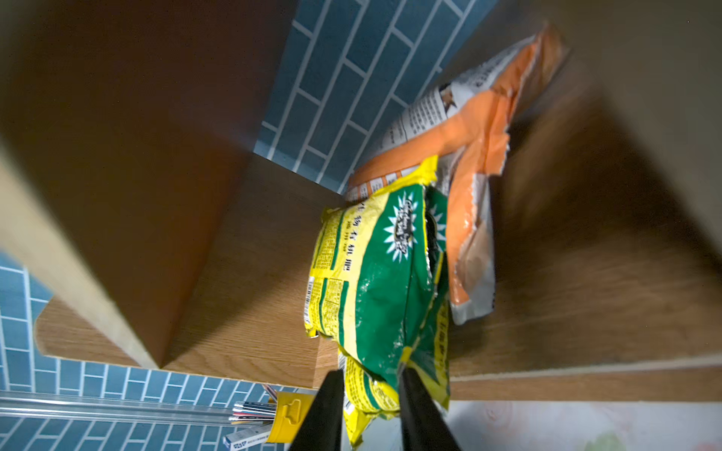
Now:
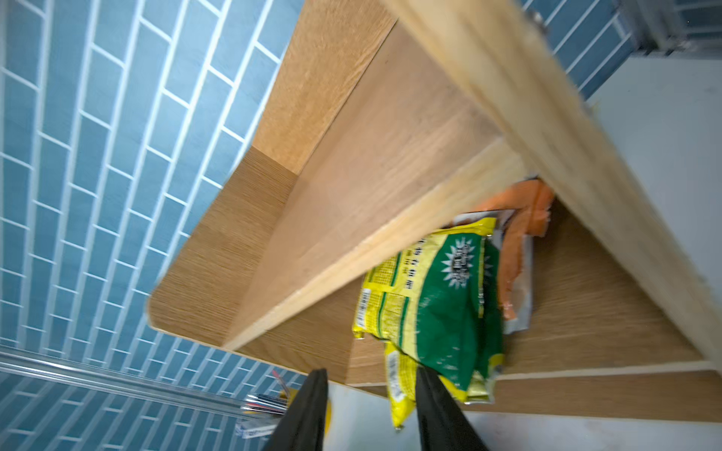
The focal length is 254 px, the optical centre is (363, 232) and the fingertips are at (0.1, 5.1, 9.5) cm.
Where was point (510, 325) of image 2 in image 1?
[463, 311]
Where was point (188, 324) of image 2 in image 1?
[96, 345]
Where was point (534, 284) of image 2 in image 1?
[496, 249]
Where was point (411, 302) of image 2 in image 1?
[350, 287]
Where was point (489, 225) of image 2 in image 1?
[431, 167]
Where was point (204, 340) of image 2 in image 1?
[118, 362]
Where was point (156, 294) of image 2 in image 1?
[47, 314]
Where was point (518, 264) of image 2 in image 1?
[470, 219]
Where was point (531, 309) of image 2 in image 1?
[494, 283]
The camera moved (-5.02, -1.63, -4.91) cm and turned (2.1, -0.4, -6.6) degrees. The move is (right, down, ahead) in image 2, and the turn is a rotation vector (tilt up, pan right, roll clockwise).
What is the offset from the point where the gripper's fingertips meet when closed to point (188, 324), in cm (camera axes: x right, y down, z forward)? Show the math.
In image 1: (96, 345)
Lens distortion: small
With the camera's turn undone = (96, 345) rotated by (-2.1, 0.4, 6.6) degrees = (84, 324)
Parallax in x = 84 - 188 = -104 px
Pixels from centre = 84 - 363 = -279 px
Depth = (focal length · move right - pixels from centre · move ahead) / parallax = (254 · (-5.02) - (-279) · (-4.91)) / (-104) = (-1275.08 - 1369.89) / (-104) = -2644.97 / (-104) = 25.4 cm
Right of the camera ≈ -17.5 cm
Down from the camera ≈ 8.7 cm
From the fingertips = (right, down, depth) - fingertips = (-17.5, 8.7, 25.4) - (0.1, 5.1, 9.5) = (-17.6, 3.6, 15.9) cm
Between the fingers? no
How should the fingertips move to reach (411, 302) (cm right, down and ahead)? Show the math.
In image 1: (350, 287)
Lens distortion: small
With the camera's turn undone = (350, 287) rotated by (-2.1, 0.4, 6.6) degrees = (345, 295)
Parallax in x = 345 - 411 = -66 px
Pixels from centre = 345 - 363 = -18 px
Depth = (focal length · move right - pixels from centre · move ahead) / parallax = (254 · (-5.02) - (-18) · (-4.91)) / (-66) = (-1275.08 - 88.38) / (-66) = -1363.46 / (-66) = 20.7 cm
Right of the camera ≈ 3.9 cm
Down from the camera ≈ 5.3 cm
From the fingertips = (right, down, depth) - fingertips = (3.9, 5.3, 20.7) - (0.1, 5.1, 9.5) = (3.8, 0.2, 11.2) cm
Between the fingers? no
